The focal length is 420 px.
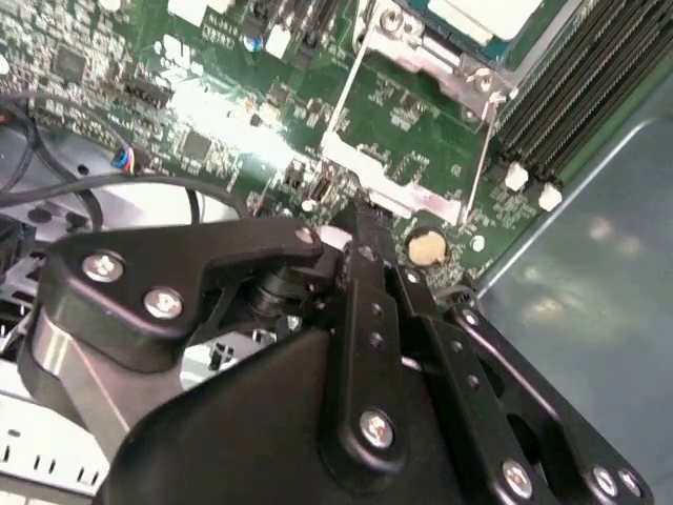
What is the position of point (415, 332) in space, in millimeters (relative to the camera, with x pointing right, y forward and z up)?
(20, 103, -20)

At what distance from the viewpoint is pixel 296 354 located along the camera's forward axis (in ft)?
0.256

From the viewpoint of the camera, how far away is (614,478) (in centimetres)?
8.2

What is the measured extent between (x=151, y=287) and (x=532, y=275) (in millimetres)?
191

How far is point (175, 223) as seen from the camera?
22.8 centimetres

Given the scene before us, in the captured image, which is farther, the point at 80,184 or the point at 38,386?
the point at 80,184

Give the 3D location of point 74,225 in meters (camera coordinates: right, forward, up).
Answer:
(-0.145, 0.230, 0.014)

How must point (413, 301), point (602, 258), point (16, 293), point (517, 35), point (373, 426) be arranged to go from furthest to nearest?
point (602, 258), point (16, 293), point (517, 35), point (413, 301), point (373, 426)

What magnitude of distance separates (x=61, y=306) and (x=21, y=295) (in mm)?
156

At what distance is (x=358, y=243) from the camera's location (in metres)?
0.131

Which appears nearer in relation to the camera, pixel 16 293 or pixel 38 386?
pixel 38 386

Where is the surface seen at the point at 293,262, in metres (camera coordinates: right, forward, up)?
(-0.011, 0.110, -0.003)

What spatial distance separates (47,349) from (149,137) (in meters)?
0.143

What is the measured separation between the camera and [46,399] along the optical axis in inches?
2.95

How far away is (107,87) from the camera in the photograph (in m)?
0.177

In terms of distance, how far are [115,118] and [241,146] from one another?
5.7 cm

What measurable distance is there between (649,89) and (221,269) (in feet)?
0.646

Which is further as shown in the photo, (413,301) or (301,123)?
(301,123)

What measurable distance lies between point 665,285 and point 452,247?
11.0 cm

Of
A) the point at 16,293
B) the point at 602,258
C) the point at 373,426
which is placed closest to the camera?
the point at 373,426

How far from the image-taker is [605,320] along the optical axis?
22.9 cm

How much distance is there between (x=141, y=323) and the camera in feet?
0.208

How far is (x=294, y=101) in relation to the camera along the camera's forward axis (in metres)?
0.181
